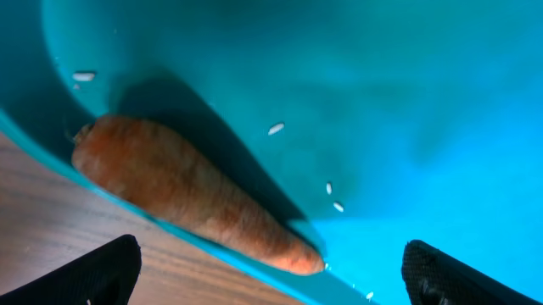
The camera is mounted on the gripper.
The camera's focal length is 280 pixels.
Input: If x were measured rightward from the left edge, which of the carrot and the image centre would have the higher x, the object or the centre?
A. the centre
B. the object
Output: A
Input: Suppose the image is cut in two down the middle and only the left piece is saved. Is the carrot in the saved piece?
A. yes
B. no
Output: A
